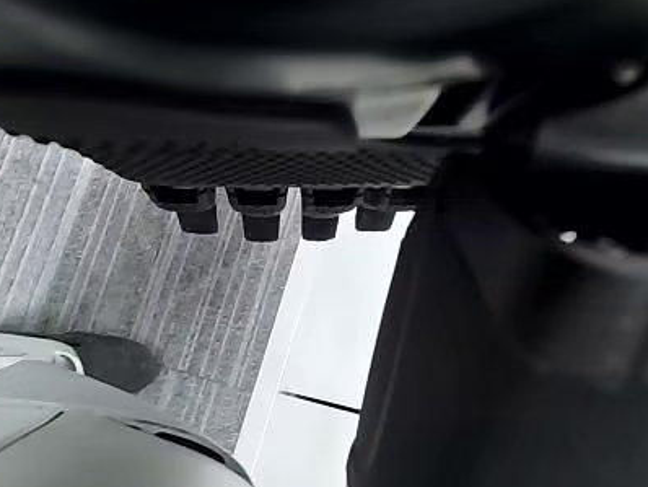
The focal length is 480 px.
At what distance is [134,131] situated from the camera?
0.064 meters

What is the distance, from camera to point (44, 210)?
21.74 inches

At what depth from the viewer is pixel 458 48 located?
52 millimetres

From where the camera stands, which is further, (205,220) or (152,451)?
(205,220)

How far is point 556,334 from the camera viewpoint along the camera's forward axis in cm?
4.7

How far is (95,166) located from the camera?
58.2 centimetres

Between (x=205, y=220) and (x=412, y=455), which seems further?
(x=205, y=220)

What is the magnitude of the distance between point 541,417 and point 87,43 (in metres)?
0.058

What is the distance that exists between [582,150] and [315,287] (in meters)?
0.490

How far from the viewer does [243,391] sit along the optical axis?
1.974 ft

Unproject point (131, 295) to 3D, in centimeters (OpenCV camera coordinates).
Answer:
(-23.3, 6.2, 57.0)

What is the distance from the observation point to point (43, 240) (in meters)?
0.546

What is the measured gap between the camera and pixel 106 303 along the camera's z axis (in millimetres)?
559

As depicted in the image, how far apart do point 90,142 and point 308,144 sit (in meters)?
0.031

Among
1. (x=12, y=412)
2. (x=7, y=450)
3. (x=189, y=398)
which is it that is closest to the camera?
(x=7, y=450)

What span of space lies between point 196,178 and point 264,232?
5.8 cm

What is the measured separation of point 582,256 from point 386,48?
27 millimetres

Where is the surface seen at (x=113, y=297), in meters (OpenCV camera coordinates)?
(-0.252, 0.063, 0.563)

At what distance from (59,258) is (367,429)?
0.575 metres

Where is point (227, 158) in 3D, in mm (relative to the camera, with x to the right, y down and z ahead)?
(-14, -12, 73)

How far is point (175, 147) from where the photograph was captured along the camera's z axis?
6.9cm

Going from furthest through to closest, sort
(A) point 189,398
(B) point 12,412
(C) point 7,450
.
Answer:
(A) point 189,398 → (B) point 12,412 → (C) point 7,450
